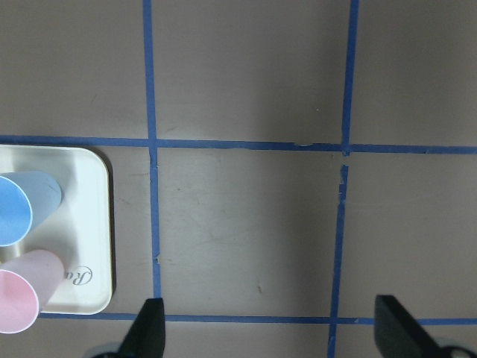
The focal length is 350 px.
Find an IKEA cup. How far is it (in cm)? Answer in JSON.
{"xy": [32, 276], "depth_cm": 38.5}
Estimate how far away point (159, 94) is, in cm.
41.8
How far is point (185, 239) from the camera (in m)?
0.45
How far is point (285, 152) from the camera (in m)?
0.43
